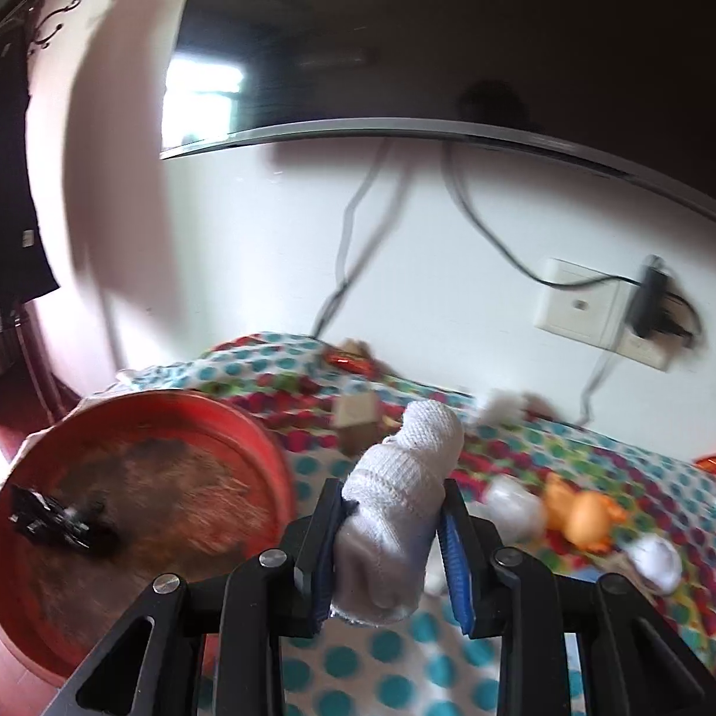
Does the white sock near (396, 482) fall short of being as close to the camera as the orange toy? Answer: no
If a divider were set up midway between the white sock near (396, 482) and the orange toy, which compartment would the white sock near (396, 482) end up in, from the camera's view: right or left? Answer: left
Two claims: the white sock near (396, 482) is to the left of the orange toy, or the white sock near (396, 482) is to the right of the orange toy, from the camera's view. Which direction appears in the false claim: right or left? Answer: right
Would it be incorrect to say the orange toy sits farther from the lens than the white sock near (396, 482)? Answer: no
